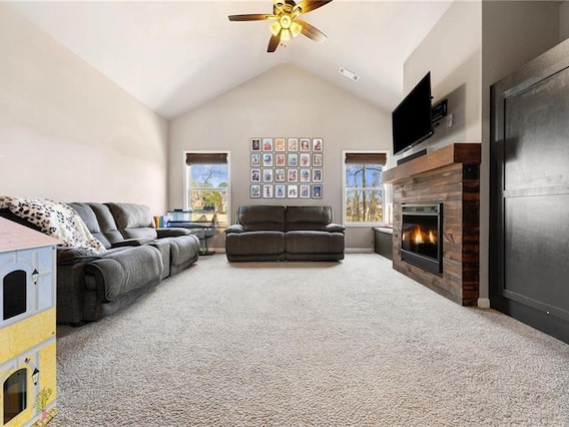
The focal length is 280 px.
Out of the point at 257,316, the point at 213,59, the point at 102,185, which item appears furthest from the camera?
the point at 213,59

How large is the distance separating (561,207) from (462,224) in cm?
67

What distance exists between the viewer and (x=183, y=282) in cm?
311

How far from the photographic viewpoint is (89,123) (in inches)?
131

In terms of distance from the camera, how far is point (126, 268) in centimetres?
215

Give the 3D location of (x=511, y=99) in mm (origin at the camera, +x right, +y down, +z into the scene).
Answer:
(1722, -861, 2085)

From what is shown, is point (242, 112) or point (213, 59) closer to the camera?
point (213, 59)

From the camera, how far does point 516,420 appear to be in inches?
39.7

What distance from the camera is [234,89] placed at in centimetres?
543

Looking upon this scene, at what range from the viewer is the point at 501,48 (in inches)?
90.5

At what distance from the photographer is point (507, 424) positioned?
99 centimetres

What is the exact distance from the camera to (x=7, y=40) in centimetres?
234

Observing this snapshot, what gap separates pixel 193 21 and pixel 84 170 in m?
2.19

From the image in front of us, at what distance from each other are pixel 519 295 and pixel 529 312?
0.12 meters

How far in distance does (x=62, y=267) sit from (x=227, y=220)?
11.8ft

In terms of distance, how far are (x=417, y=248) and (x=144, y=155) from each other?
4281 mm

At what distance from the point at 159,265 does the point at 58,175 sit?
1430 millimetres

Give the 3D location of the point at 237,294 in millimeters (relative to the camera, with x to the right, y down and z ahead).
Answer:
(-440, 768, 2659)

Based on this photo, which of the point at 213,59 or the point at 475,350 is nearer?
the point at 475,350

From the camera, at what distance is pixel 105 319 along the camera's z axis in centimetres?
203

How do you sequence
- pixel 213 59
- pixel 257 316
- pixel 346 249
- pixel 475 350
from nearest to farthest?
pixel 475 350, pixel 257 316, pixel 213 59, pixel 346 249

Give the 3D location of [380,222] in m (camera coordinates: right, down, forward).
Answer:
(1.90, 0.17, 5.49)
